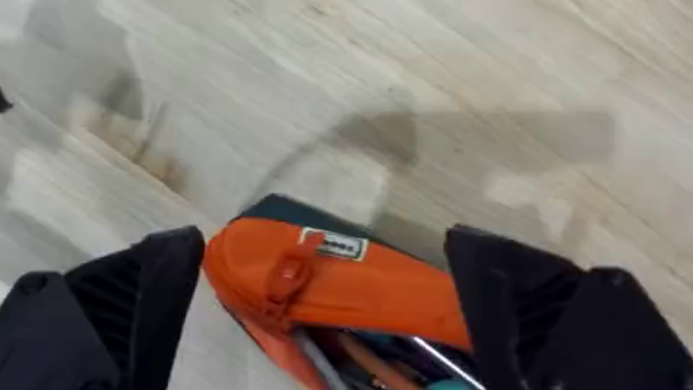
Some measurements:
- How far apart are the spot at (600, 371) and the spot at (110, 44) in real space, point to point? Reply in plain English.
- The vector from the spot at (600, 371) to the spot at (110, 44) has a length of 33.0 cm.
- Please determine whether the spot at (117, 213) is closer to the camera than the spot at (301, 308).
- no
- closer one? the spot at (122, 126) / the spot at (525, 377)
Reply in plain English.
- Looking at the spot at (122, 126) and the spot at (525, 377), the camera sits closer to the spot at (525, 377).
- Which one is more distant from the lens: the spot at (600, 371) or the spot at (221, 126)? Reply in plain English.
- Between the spot at (600, 371) and the spot at (221, 126), the greater distance from the camera belongs to the spot at (221, 126).
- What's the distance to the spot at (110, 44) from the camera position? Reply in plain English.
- The camera depth at the spot at (110, 44) is 33.6 cm.
